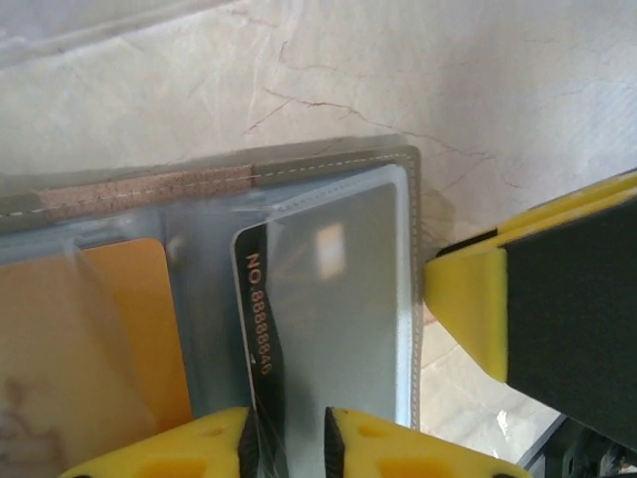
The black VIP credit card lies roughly 1.8 cm from the fingertips.
